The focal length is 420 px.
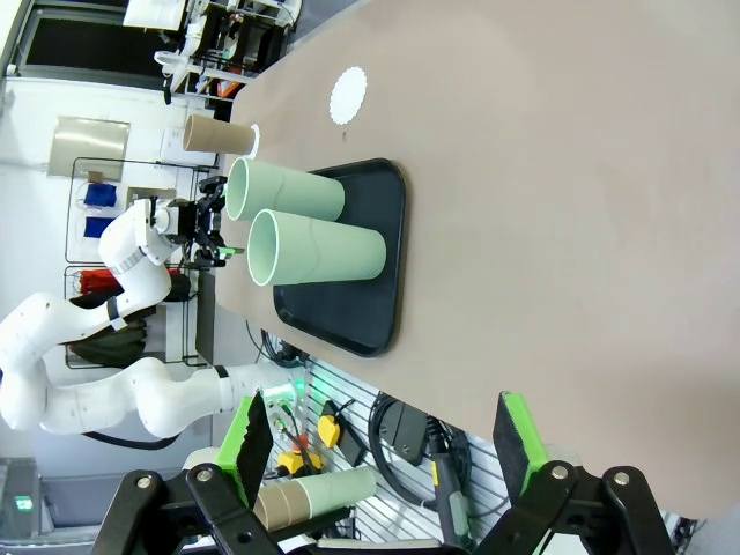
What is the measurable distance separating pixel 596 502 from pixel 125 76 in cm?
479.1

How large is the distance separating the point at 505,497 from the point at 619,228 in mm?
439

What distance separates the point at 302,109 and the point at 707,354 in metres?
0.729

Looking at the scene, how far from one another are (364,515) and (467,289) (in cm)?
62.7

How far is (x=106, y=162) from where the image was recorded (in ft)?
11.184

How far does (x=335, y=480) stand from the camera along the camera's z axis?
2.440 ft

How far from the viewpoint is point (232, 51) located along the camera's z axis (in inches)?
102.85

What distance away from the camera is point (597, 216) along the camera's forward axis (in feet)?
1.048

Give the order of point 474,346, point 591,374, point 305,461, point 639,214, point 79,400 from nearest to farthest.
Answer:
point 639,214 < point 591,374 < point 474,346 < point 79,400 < point 305,461

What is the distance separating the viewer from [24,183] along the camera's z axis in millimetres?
2936

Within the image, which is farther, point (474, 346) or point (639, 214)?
point (474, 346)

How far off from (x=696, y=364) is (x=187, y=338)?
4.597 metres

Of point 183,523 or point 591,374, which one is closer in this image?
point 183,523

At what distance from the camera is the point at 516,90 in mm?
377

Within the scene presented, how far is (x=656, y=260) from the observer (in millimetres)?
279

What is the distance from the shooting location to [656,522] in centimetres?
7.2

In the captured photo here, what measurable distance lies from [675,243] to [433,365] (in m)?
0.294

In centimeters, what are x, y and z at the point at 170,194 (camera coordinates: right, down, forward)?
(-204.9, -96.6, 385.5)

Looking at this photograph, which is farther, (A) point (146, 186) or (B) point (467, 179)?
(A) point (146, 186)

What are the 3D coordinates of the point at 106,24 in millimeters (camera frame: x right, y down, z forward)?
(-2831, -2833, 3168)

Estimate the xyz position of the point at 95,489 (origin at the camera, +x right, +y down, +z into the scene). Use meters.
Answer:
(-3.068, 2.223, 3.542)

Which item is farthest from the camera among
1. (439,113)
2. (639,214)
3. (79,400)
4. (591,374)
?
(79,400)

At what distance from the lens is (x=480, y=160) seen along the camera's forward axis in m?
0.419
